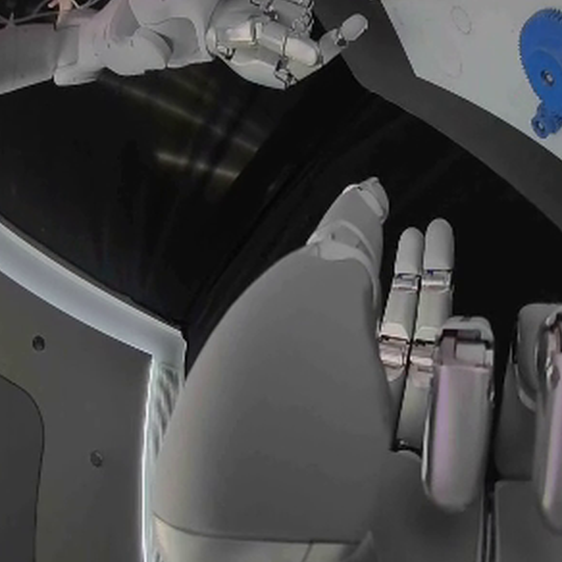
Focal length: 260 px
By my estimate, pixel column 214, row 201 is 142.7 cm from the camera.
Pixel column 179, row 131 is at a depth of 118.8 cm.
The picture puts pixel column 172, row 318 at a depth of 182.9 cm.
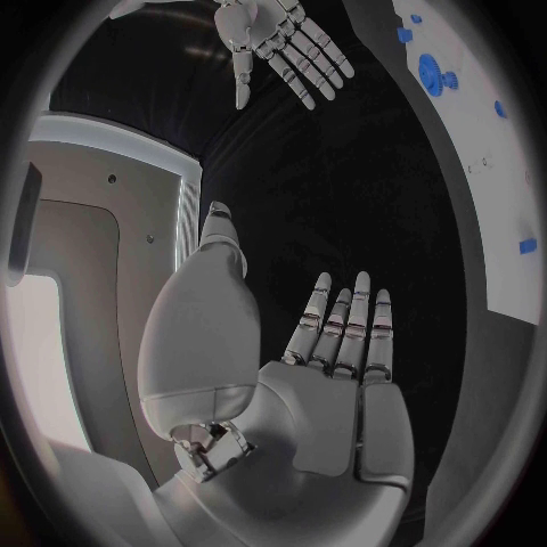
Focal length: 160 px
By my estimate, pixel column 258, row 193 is 88.0 cm from the camera.
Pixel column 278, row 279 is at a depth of 75.7 cm.
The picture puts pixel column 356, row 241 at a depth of 52.7 cm.
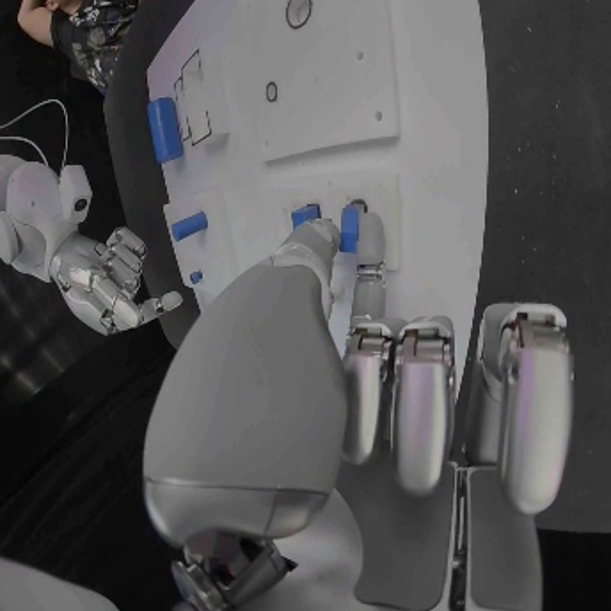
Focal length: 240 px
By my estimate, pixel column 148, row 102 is 28.1 cm from the camera.
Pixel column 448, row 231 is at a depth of 12.6 cm.
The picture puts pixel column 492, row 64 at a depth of 7.7 cm.
